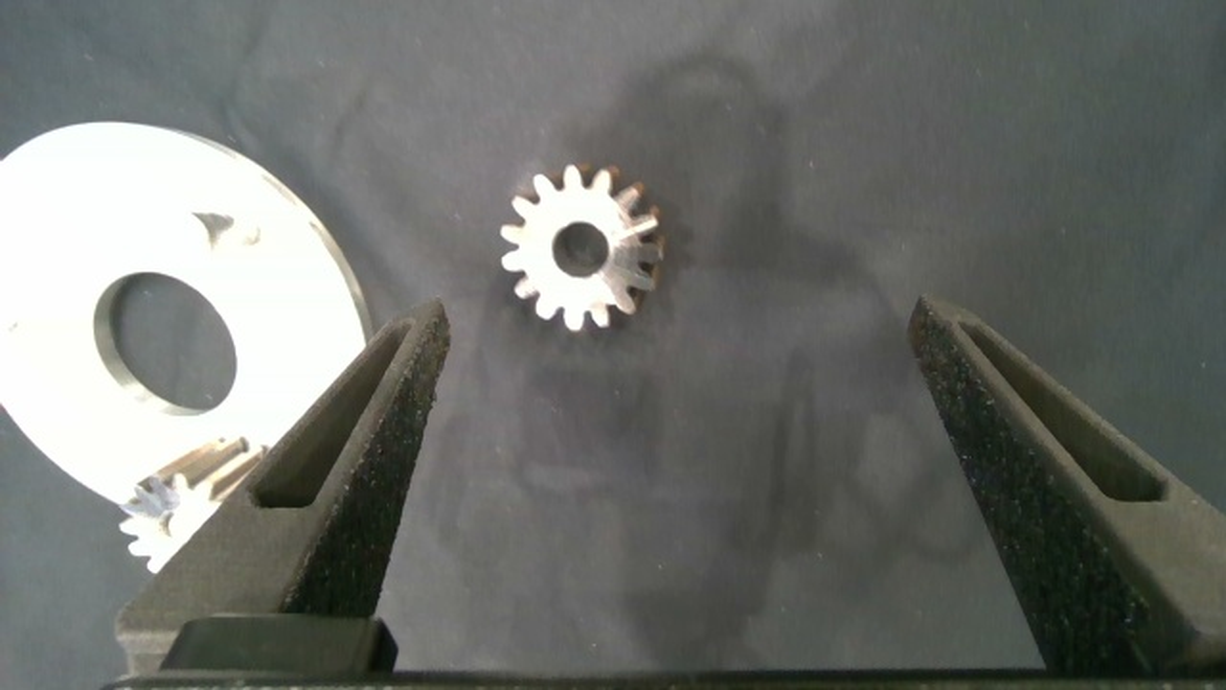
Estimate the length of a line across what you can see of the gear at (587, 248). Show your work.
Real span ~ 4.0 cm
Endpoints: (516, 248), (661, 248)
Apparent span = 661 - 516 = 145 px
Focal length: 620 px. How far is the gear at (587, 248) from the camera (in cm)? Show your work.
Depth = focal length * real span / apparent span = 620 * 4.0 / 145 = 17.1 cm
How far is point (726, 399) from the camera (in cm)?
19.7
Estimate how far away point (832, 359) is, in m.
0.190
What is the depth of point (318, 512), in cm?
7.5
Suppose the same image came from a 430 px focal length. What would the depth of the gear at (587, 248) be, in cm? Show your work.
Depth = focal length * real span / apparent span = 430 * 4.0 / 145 = 11.9 cm
